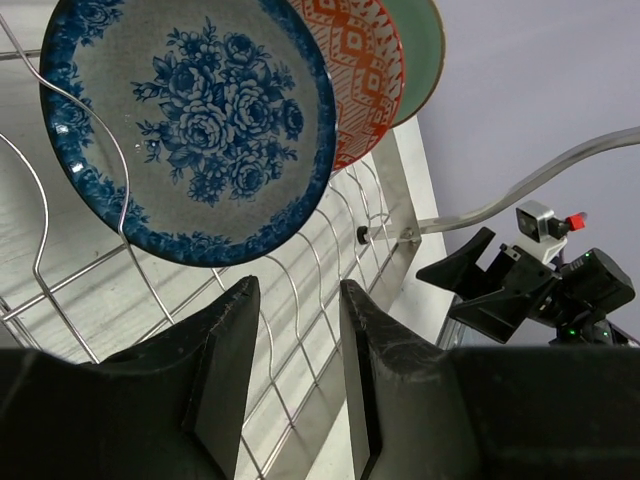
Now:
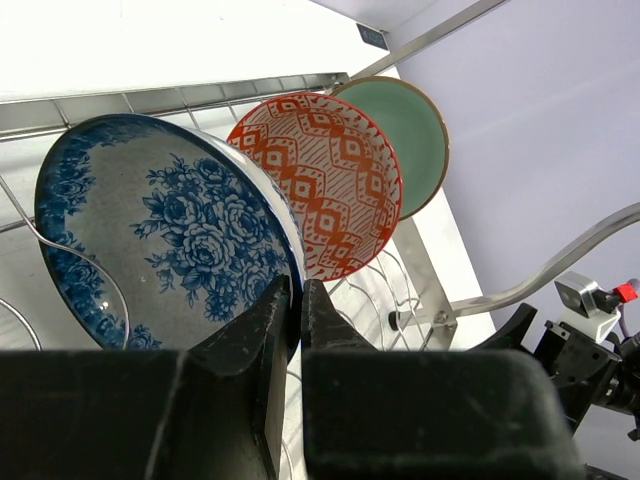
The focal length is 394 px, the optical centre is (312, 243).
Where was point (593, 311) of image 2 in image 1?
[544, 237]
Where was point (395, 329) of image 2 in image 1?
[362, 242]
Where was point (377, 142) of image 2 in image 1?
[384, 33]
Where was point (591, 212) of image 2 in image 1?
[550, 153]
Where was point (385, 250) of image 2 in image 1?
[360, 165]
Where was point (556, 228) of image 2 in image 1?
[516, 165]
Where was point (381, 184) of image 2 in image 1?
[379, 82]
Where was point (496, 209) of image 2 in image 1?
[465, 141]
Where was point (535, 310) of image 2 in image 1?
[493, 234]
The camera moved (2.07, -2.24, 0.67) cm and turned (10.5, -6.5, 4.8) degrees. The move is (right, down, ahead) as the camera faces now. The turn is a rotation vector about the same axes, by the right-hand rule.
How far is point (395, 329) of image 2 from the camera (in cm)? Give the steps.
Same point in image 1: (362, 242)
Lens distortion: small
With the camera's turn undone = (362, 242) rotated by (-10.5, 6.5, -4.8) degrees = (412, 309)
Parallax in y = 309 - 329 = -20 px
Pixels from centre = 309 - 243 = 66 px
Depth = (focal length * move down - pixels from centre * move ahead) / parallax = (394 * (-2.24) - 66 * 0.67) / (-20) = (-882.56 - 44.22) / (-20) = -926.78 / (-20) = 46.3 cm
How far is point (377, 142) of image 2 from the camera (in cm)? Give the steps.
Same point in image 1: (384, 33)
Lens distortion: small
With the camera's turn undone = (384, 33) rotated by (-10.5, 6.5, -4.8) degrees = (410, 108)
Parallax in y = 108 - 142 = -34 px
Pixels from centre = 108 - 243 = -135 px
Depth = (focal length * move down - pixels from centre * move ahead) / parallax = (394 * (-2.24) - (-135) * 0.67) / (-34) = (-882.56 - (-90.45)) / (-34) = -792.11 / (-34) = 23.3 cm
